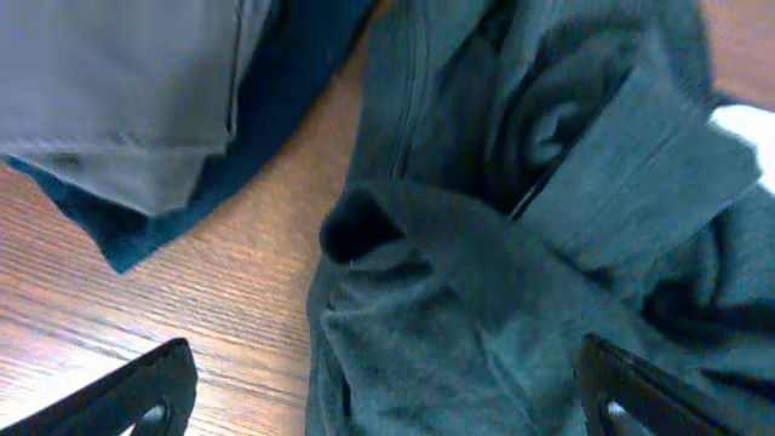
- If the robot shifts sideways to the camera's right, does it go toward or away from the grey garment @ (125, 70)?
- away from
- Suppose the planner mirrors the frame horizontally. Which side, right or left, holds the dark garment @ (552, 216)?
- left
